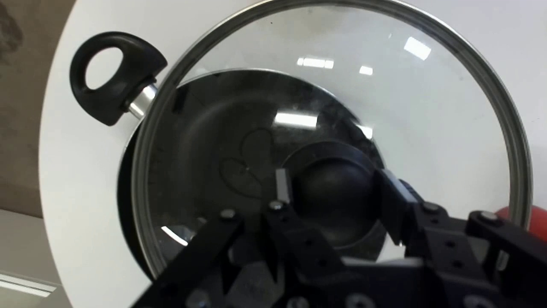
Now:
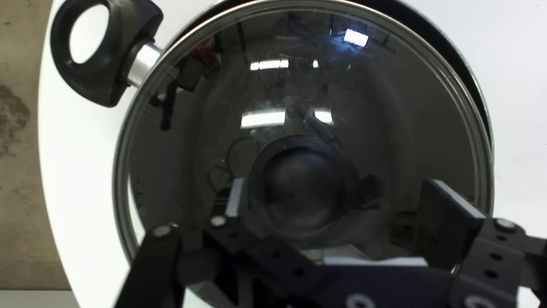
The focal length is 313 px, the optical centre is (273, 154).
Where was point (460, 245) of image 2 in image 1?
on the gripper
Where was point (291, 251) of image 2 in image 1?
on the gripper
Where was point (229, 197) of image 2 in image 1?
on the gripper
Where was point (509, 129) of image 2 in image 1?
hidden
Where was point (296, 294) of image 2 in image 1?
on the gripper
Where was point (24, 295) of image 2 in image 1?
out of view
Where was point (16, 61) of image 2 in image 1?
out of view
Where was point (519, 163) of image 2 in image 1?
hidden
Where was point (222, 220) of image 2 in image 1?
on the gripper
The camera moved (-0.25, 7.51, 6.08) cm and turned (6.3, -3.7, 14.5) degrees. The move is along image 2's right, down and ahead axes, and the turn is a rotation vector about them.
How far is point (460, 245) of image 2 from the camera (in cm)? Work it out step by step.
Same point in image 1: it moves with the camera, so can't triangulate
Estimated depth ≈ 12.8 cm
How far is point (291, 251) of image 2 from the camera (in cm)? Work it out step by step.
Same point in image 1: it moves with the camera, so can't triangulate
Estimated depth ≈ 9.3 cm
